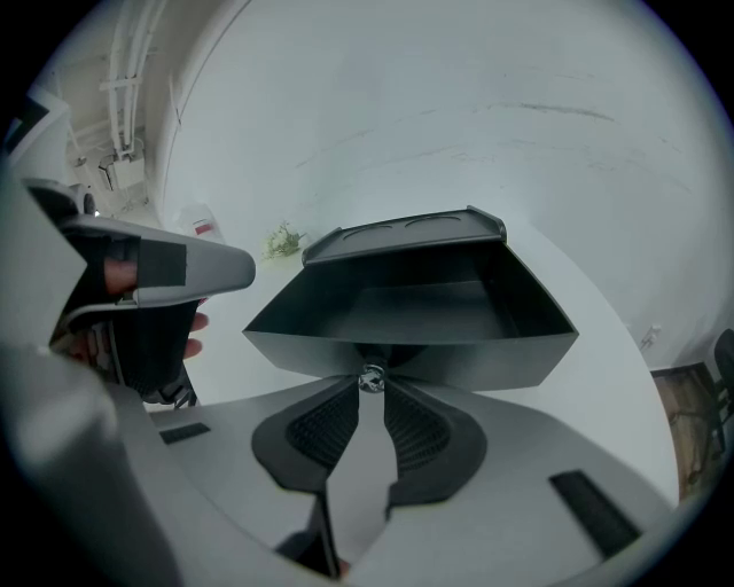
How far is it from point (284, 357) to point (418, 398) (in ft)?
0.369

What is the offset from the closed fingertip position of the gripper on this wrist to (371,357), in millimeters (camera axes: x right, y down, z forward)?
(7, -10, 1)

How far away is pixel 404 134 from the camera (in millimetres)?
354

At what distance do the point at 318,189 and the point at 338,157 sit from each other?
139 mm

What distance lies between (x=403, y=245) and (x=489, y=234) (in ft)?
0.290

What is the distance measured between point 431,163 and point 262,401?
529mm

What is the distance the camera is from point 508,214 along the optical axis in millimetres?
356

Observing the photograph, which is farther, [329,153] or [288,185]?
[288,185]

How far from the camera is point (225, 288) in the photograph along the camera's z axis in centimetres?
7.5

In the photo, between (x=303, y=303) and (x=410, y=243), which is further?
(x=303, y=303)

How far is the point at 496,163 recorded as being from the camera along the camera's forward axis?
30.4 centimetres

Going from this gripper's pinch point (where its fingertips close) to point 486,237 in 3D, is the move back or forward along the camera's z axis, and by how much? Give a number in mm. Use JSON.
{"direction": "forward", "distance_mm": 40}

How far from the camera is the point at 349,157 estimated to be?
44.5 cm

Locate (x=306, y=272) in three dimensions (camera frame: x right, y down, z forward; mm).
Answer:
(-77, -23, 202)

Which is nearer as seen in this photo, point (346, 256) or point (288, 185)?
point (346, 256)

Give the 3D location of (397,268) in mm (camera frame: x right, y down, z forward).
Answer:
(30, -25, 191)

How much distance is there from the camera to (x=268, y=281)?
45.2cm

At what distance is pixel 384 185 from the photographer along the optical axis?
1.496 ft

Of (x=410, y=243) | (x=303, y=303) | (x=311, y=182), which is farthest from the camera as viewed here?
(x=311, y=182)

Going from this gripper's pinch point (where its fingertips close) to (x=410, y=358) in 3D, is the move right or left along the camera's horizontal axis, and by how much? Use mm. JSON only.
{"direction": "right", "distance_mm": 32}

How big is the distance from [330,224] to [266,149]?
1.421ft

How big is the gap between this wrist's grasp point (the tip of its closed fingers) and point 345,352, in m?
0.016

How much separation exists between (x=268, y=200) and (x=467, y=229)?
83.9 centimetres

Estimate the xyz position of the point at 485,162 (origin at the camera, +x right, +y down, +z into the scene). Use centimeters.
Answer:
(27.8, -31.0, 31.4)

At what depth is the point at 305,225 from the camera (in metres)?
0.667

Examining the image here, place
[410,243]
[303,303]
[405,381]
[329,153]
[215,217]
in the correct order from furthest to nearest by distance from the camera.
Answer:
[215,217], [329,153], [303,303], [410,243], [405,381]

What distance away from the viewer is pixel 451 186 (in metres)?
0.385
